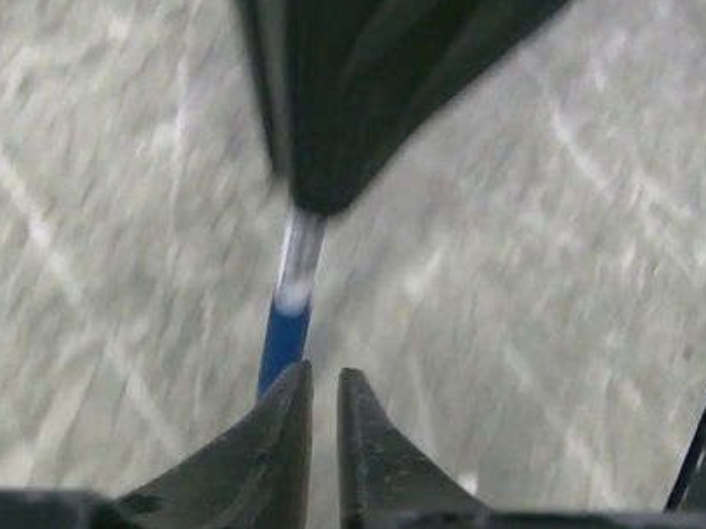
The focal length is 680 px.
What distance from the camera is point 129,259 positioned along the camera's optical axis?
0.253m

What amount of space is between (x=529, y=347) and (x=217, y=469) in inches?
8.10

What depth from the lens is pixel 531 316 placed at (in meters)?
0.279

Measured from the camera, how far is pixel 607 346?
11.06 inches

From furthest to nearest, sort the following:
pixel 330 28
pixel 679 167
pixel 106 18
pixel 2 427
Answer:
pixel 679 167 > pixel 106 18 > pixel 2 427 > pixel 330 28

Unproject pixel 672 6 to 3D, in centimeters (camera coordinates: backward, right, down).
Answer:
(-36.4, 16.9, -13.6)

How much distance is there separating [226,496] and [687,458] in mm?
249

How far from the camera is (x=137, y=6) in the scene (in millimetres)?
296

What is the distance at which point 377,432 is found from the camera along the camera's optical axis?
0.104 meters

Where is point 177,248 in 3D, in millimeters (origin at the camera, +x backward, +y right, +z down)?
(-259, -67, -6)

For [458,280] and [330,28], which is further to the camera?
[458,280]

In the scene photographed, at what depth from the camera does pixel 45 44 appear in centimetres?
28.0

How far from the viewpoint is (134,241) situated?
25.7cm

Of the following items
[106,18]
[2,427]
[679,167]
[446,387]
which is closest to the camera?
[2,427]

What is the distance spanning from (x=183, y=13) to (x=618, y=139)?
20.6cm

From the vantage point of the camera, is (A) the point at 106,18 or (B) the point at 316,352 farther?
(A) the point at 106,18

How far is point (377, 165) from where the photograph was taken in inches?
6.01

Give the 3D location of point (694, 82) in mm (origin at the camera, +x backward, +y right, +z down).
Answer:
(-347, 173, -92)

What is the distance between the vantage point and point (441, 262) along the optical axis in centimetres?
27.9

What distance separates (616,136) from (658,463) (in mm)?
152

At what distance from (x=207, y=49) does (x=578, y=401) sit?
213 millimetres

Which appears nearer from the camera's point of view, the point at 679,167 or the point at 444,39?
the point at 444,39

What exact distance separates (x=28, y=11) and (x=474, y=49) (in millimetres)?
222
